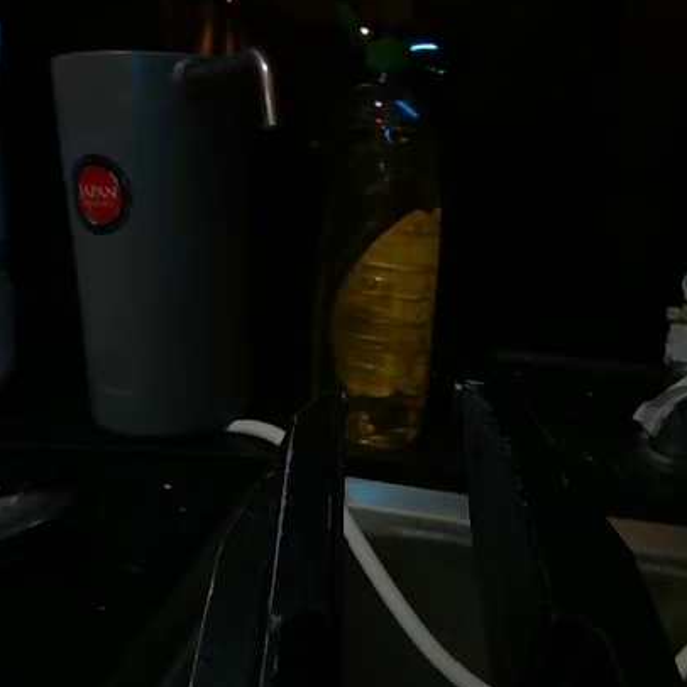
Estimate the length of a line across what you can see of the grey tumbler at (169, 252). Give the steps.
True size ≈ 22.7 cm
Endpoints: (161, 54), (177, 433)
Apparent size = sqrt((177 - 161)^2 + (433 - 54)^2) = 379 px
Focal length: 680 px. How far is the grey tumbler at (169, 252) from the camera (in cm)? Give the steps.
Depth = focal length * true size / apparent size = 680 * 22.7 / 379 = 40.7 cm
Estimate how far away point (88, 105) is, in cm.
38.9
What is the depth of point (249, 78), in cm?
33.4
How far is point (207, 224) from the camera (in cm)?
40.8
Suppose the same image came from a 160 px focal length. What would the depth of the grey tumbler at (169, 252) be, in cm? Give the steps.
Depth = focal length * true size / apparent size = 160 * 22.7 / 379 = 9.6 cm
